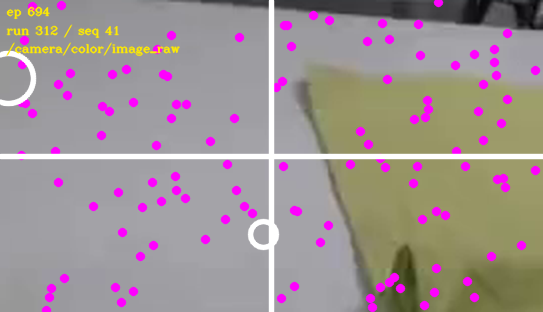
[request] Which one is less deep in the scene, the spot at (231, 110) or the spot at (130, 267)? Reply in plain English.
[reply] Pretty sure it's the spot at (130, 267).
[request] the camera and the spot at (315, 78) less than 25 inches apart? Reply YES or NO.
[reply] YES
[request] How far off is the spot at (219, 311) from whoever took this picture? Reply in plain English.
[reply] I'd say 9.7 inches.
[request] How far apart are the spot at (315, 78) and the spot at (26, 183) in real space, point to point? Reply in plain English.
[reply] Roughly 7.7 inches in a straight line.
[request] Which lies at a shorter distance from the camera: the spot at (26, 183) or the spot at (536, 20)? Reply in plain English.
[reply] The spot at (26, 183), by the look of it.
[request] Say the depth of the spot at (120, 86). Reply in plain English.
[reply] 16.7 inches.
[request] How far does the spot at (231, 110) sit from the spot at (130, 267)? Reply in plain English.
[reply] Just about 6.2 inches.
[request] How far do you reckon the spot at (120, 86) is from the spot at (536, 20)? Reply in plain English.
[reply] About 37.7 inches, straight-line.
